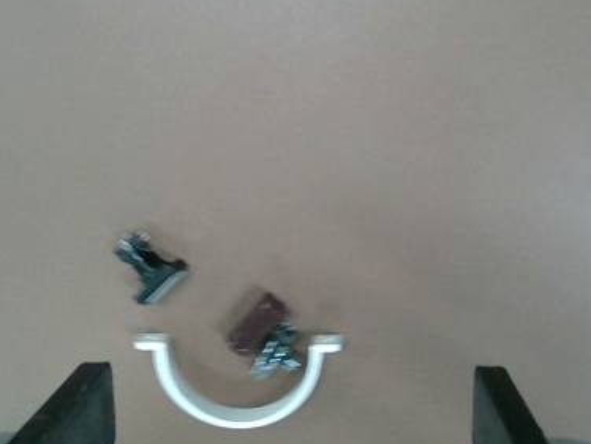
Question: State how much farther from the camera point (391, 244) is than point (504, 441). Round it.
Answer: 19 inches

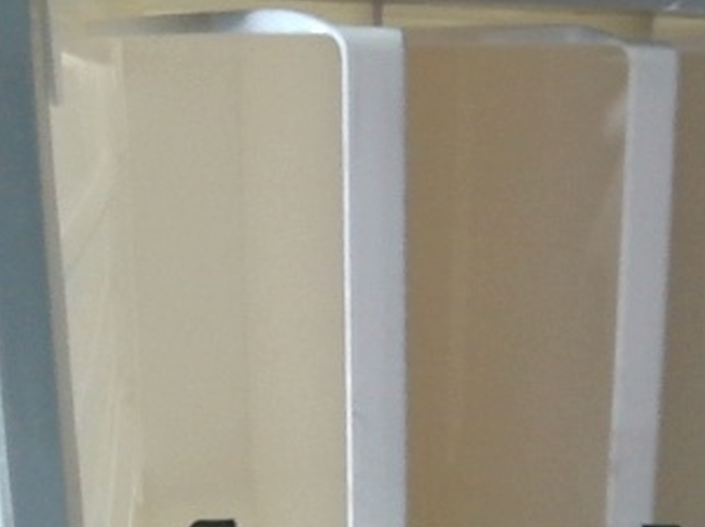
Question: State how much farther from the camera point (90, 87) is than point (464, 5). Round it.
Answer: 2 inches

